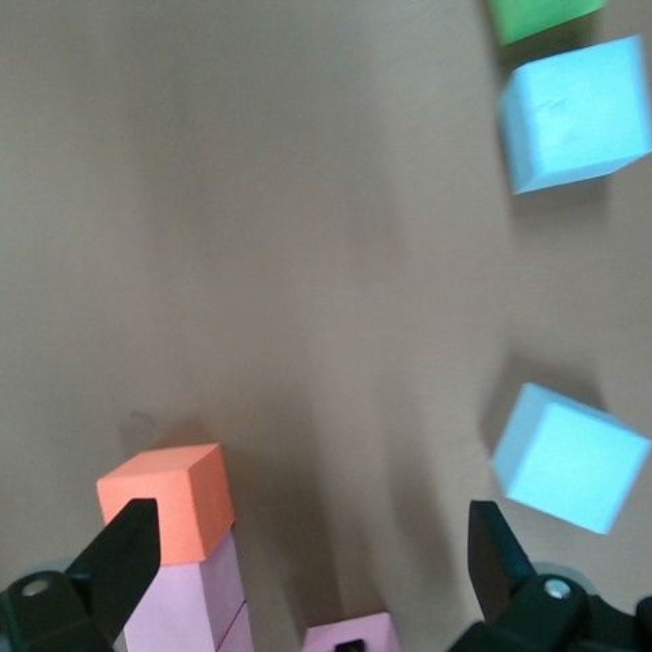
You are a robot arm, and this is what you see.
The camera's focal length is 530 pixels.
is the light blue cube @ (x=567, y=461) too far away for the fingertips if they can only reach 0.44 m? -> nope
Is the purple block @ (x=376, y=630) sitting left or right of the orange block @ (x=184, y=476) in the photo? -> right
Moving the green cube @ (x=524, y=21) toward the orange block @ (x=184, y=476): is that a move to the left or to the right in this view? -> left
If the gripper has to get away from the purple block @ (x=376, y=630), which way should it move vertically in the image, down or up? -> up
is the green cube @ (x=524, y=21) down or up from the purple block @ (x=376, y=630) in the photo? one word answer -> up
